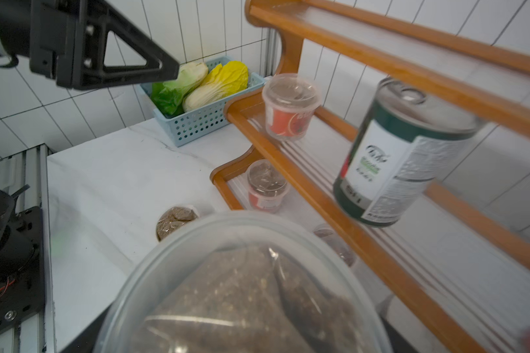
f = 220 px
The real width of the red-labelled cup at [291, 96] is roughly 7.3 cm.
The dark green tin can is at a depth of 15.9 cm.
The dark green tin can at [415, 131] and the light blue basket at [188, 126] sit about 46.3 cm from each other.
